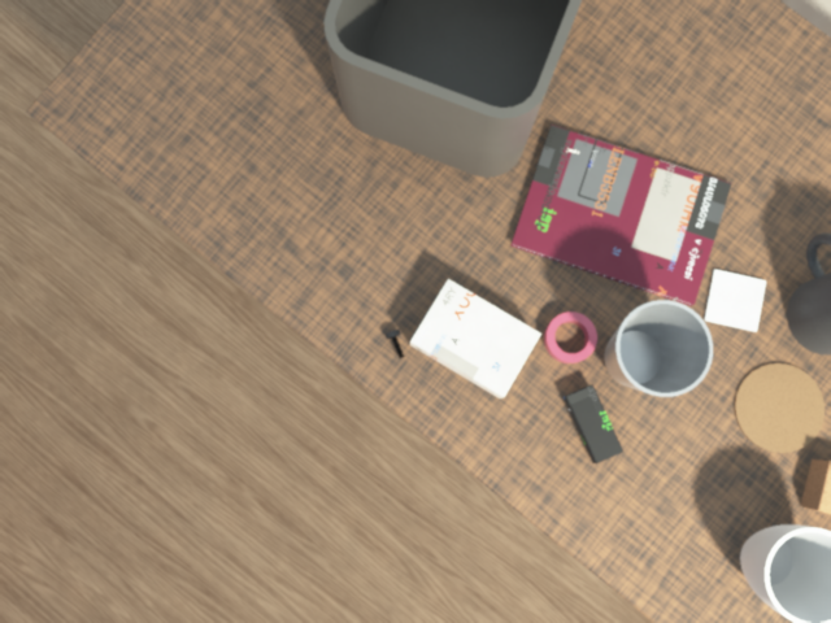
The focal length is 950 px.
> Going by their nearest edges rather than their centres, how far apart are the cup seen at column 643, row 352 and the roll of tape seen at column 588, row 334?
around 0.011 meters
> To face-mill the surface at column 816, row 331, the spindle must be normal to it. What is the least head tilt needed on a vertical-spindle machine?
around 90 deg
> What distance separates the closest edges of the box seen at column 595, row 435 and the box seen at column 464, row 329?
around 0.051 meters
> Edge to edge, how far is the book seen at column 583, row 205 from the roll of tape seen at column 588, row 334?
around 0.045 meters
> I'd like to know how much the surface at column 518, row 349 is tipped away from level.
around 0 deg
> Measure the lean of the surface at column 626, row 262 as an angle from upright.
around 90 deg
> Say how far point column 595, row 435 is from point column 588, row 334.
around 0.095 meters
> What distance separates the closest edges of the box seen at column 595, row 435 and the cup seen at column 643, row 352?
around 0.021 meters
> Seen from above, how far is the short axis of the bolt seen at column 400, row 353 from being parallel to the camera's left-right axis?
around 21 deg
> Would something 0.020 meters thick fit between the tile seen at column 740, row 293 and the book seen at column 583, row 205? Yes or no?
no
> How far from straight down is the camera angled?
around 7 deg
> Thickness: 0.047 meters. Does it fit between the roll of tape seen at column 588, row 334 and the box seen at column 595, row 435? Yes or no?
no
